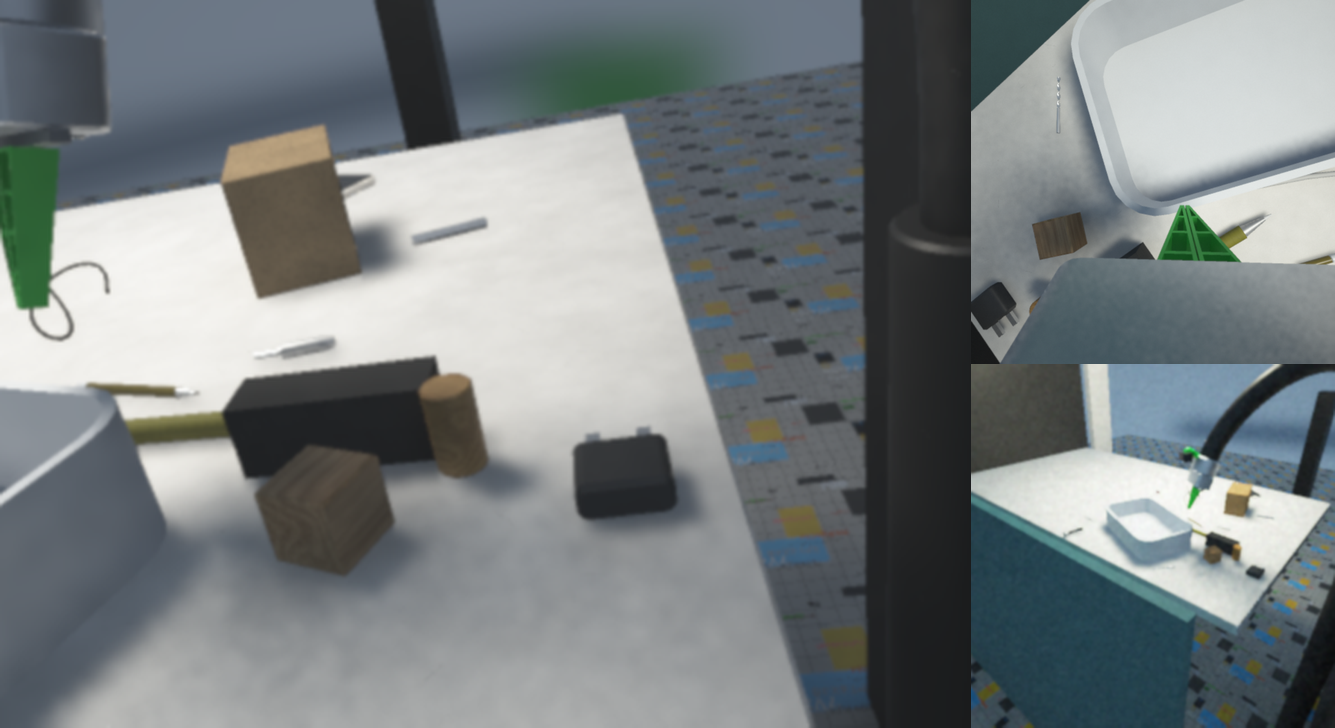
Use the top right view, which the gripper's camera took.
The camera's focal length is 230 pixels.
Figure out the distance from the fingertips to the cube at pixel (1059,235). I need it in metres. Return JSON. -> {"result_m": 0.141}
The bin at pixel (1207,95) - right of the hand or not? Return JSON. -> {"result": true}
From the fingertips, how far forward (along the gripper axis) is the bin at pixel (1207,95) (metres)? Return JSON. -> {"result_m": 0.130}
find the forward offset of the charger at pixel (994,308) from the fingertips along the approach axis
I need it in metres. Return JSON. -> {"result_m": 0.058}
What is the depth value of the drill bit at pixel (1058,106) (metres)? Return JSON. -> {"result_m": 0.258}
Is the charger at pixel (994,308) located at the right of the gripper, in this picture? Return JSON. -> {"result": false}
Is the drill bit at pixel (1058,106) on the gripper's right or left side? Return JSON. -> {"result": "left"}
